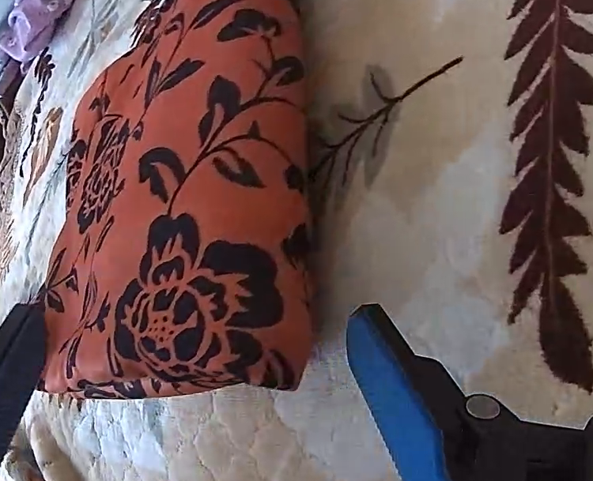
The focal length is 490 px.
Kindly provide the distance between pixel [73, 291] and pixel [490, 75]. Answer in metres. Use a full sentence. As the crow flies, pixel [73, 291] to pixel [490, 75] is 0.246 m.
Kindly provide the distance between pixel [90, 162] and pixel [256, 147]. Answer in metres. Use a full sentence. As the crow flies, pixel [90, 162] to pixel [256, 147] is 0.195 m.
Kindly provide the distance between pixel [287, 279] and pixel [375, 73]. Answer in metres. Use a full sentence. As the crow flies, pixel [287, 279] to pixel [375, 73] is 0.100 m.
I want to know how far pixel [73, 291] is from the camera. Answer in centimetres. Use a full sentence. From the viewpoint of this photo, pixel [73, 291] is 26.6 cm away.
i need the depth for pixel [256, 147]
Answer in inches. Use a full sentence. The distance between the lens and pixel [256, 147] is 7.3 in.
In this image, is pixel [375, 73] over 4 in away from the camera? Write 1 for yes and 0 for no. 1
